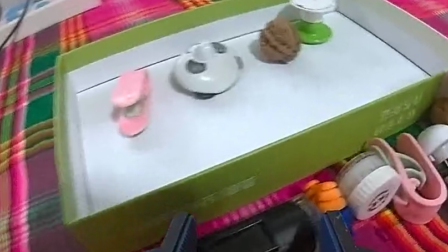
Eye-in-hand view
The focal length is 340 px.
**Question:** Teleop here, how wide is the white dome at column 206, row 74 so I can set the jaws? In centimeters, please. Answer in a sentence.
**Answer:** I'd say 4.0 cm.

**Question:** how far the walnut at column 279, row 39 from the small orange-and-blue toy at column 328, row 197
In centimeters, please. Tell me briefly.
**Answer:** Straight line: 12.3 cm.

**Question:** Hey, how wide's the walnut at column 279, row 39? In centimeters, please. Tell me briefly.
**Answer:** Around 2.8 cm, I'd say.

